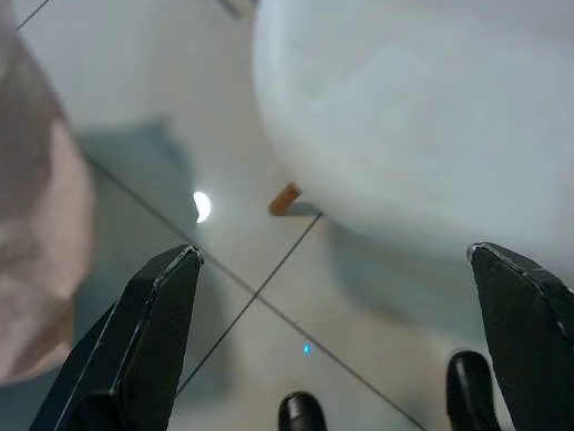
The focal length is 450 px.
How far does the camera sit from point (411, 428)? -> approximately 68.8 cm
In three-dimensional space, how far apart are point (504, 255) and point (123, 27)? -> approximately 89.7 cm
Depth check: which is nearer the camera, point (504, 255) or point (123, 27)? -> point (504, 255)
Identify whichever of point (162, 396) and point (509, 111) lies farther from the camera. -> point (509, 111)
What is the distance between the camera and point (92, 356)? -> approximately 7.5 cm
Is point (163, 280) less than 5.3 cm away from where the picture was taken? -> nope
